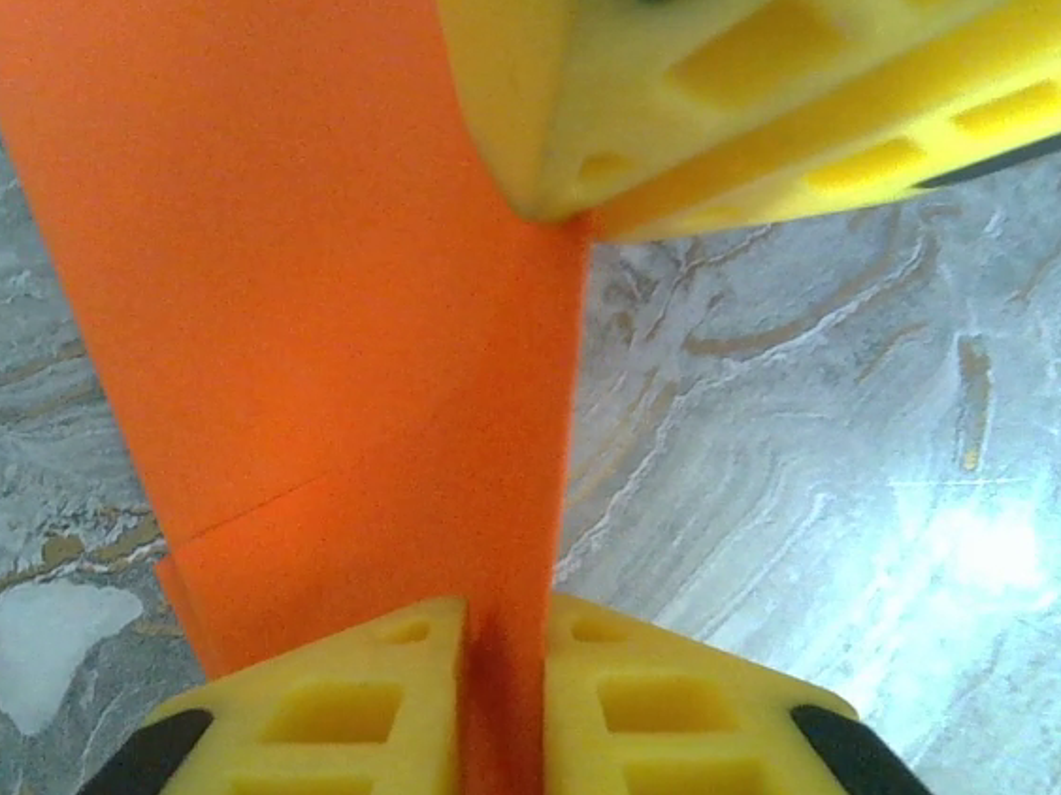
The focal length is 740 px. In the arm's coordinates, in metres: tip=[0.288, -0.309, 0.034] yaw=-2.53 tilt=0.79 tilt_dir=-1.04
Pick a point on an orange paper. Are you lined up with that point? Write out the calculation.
Orange paper: at (328, 328)
Going straight down, the gripper lands at: (496, 637)
Gap right in the picture ≈ -0.025 m
Gap up in the picture ≈ 0.046 m
Picture right, in the arm's axes = (cos(yaw), sin(yaw)) = (cos(-2.53), sin(-2.53)) = (-0.819, -0.574)
Picture up, in the arm's axes = (-sin(yaw), cos(yaw)) = (0.574, -0.819)
Move = gap right * picture right + gap up * picture up = -0.025 * (-0.819, -0.574) + 0.046 * (0.574, -0.819) = (0.047, -0.023) m
New position = tip + move = (0.288, -0.309) + (0.047, -0.023) = (0.335, -0.332) m
Length of the move = sqrt(0.047^2 + (-0.023)^2) = 0.052 m
Lined up (within 0.02 m)? 0.052 >= 0.02, so no
